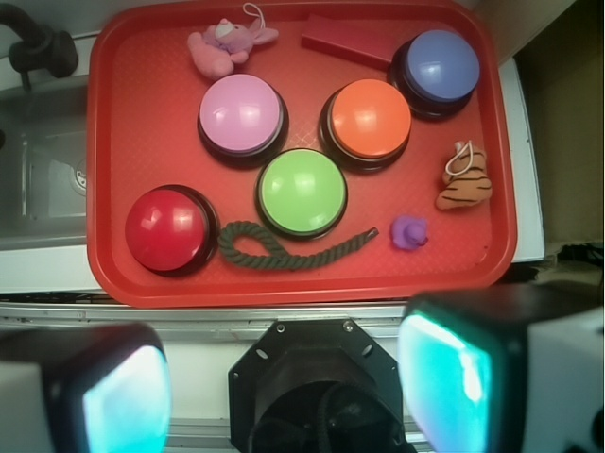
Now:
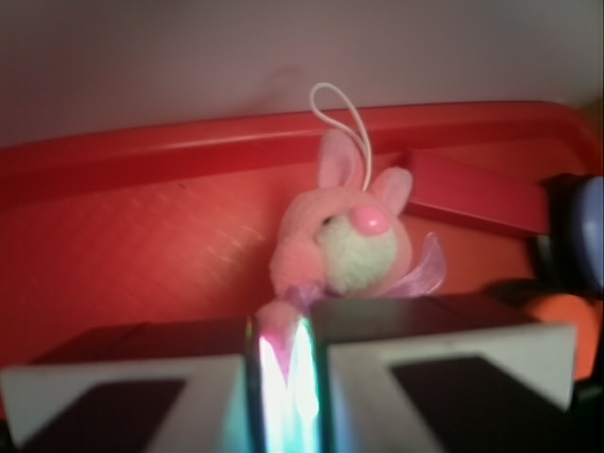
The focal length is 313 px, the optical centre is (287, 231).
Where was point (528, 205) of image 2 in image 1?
[381, 47]
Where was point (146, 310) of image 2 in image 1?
[183, 70]
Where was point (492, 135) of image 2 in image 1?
[372, 13]
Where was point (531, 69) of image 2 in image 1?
out of view
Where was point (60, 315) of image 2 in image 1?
[153, 68]
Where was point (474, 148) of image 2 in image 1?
[360, 21]
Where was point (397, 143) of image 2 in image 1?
[307, 13]
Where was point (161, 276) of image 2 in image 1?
[191, 59]
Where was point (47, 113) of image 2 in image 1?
out of view
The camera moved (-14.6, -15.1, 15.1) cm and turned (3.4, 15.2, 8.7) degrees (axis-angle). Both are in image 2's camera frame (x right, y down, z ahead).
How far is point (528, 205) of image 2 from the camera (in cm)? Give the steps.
Match in image 1: (381, 47)
Lens distortion: too large to triangulate
Depth by eye ≈ 16.0 cm
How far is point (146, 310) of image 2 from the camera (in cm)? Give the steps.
Match in image 1: (183, 70)
Lens distortion: small
Without the rotation = (183, 70) rotated by (-3.4, -15.2, -8.7) degrees = (58, 97)
Disparity in y = 97 - 310 = -213 px
Pixels from centre = 97 - 231 = -134 px
Depth = (focal length · move down - pixels from centre · move ahead) / disparity = (313 · (-15.1) - (-134) · 15.1) / (-213) = (-4726.3 - (-2023.4)) / (-213) = -2702.9 / (-213) = 12.7 cm
